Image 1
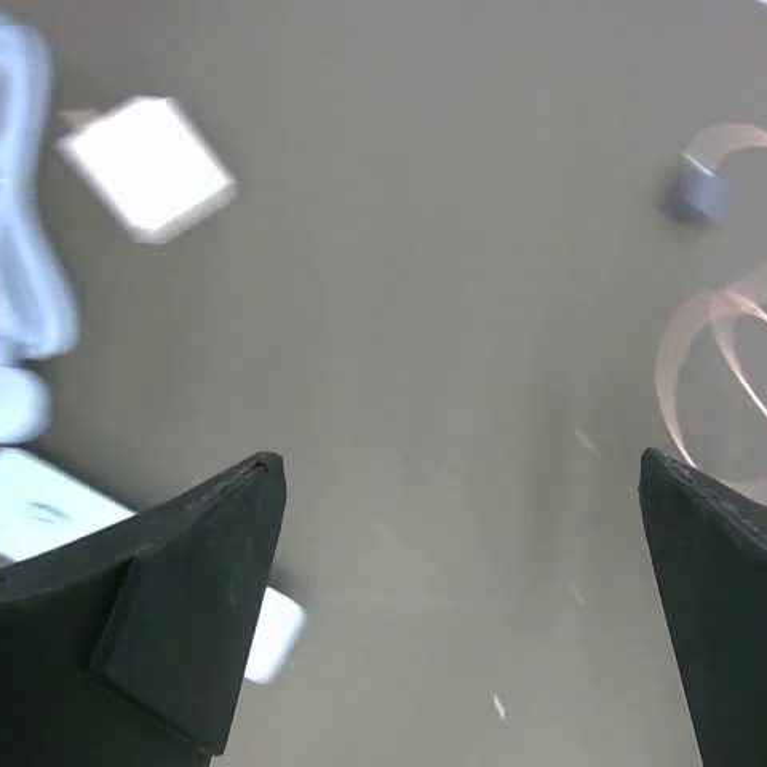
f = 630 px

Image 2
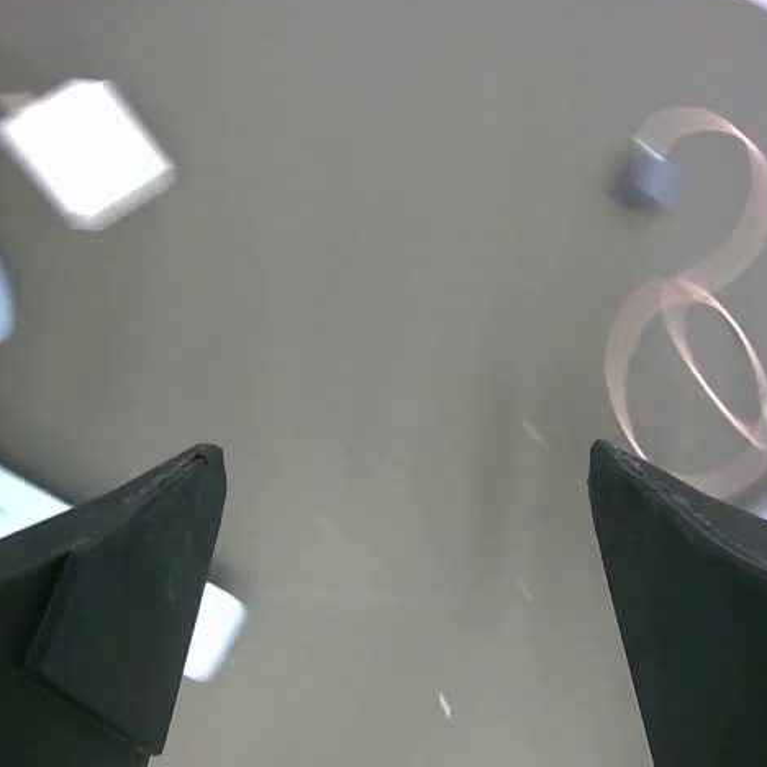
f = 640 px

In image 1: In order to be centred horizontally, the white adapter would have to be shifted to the right.
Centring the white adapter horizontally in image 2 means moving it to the right.
